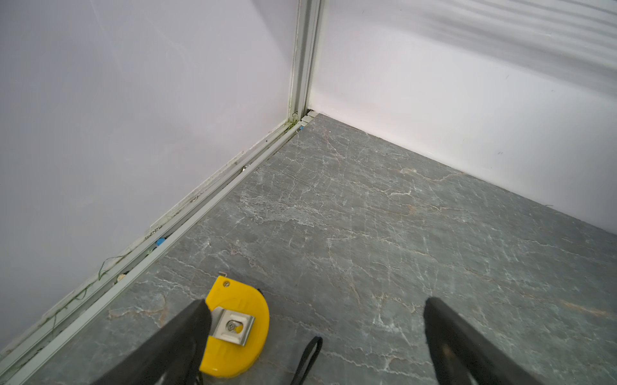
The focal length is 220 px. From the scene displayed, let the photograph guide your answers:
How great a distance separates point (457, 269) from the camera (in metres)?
0.26

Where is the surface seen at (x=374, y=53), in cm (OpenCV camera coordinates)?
(11.6, -23.4, 39.8)

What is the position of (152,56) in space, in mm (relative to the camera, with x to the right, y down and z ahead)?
(-149, -118, 203)

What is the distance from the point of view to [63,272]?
195mm

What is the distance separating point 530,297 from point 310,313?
256mm

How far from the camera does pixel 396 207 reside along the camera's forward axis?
31.0 cm

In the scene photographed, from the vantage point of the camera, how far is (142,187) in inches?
9.36

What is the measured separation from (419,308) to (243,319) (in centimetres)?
16.9

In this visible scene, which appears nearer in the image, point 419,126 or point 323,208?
point 323,208

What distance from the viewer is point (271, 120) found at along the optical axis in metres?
0.43

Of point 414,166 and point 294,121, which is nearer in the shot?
point 414,166

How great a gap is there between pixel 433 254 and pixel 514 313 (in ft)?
0.29

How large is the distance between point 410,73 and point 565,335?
1.269ft

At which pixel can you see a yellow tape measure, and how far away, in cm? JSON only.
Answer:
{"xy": [241, 320], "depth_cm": 16.2}

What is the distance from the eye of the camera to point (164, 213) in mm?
273

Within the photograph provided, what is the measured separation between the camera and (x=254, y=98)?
1.194 ft

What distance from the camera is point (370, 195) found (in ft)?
1.03
